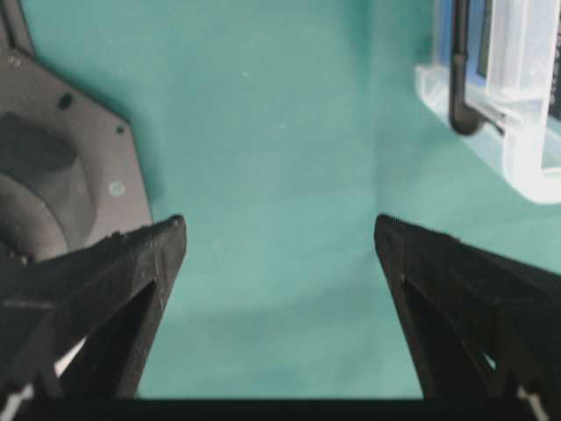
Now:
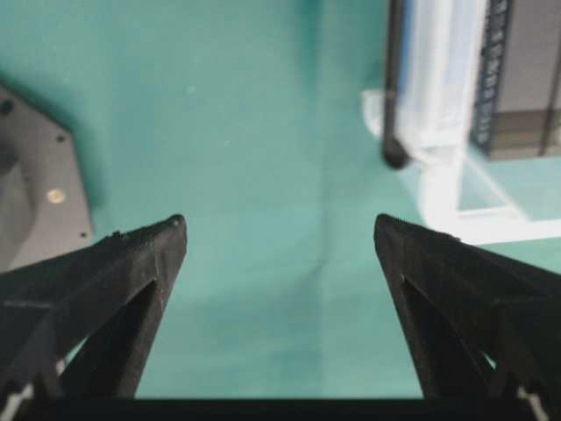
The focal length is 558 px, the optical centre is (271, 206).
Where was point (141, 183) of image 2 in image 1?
[198, 173]
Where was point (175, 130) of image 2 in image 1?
[231, 117]
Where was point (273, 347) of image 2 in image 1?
[330, 335]
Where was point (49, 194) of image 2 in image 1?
[110, 187]
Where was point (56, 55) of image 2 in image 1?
[112, 48]
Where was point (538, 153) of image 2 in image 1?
out of view
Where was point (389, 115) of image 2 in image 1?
[457, 81]
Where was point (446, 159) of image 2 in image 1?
[530, 114]
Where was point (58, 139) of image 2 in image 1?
[117, 130]
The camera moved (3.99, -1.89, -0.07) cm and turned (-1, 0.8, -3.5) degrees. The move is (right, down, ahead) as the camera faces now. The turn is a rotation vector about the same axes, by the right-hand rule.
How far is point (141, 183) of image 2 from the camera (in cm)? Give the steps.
In image 1: (198, 173)
Lens distortion: small
Without the rotation = (198, 173) rotated by (1, -0.8, 3.5) degrees = (192, 158)
Disparity in x = 192 - 141 = 51 px
Pixels from centre = 192 - 271 = -79 px
Depth = (focal length · move right - pixels from centre · move ahead) / disparity = (558 · 3.99 - (-79) · (-0.07)) / 51 = (2226.42 - 5.53) / 51 = 2220.89 / 51 = 43.5 cm
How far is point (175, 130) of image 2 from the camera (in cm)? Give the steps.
In image 1: (231, 117)
Lens distortion: small
Without the rotation = (231, 117) rotated by (1, -0.8, 3.5) degrees = (229, 104)
Disparity in x = 229 - 175 = 54 px
Pixels from centre = 229 - 271 = -42 px
Depth = (focal length · move right - pixels from centre · move ahead) / disparity = (558 · 3.99 - (-42) · (-0.07)) / 54 = (2226.42 - 2.94) / 54 = 2223.48 / 54 = 41.2 cm
